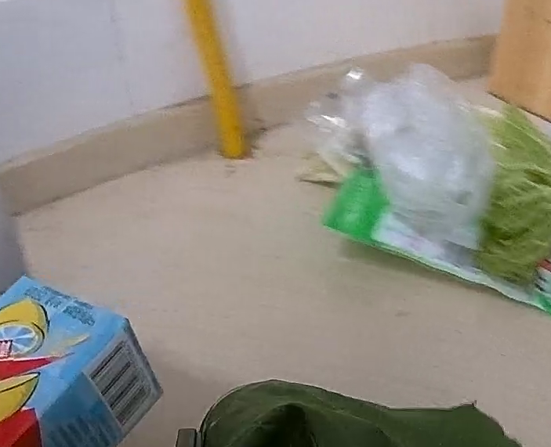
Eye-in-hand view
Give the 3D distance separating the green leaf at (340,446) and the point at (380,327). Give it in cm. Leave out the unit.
19.9
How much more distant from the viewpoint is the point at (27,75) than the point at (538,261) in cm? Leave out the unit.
12.3
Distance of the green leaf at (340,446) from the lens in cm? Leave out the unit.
9.9
